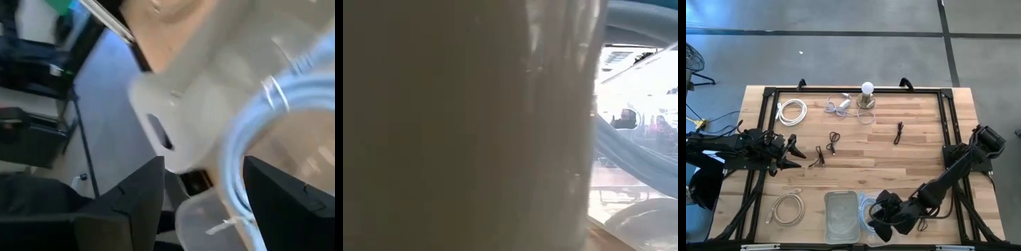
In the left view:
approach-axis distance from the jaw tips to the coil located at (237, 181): 5.8cm
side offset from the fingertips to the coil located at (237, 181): right by 3.1cm
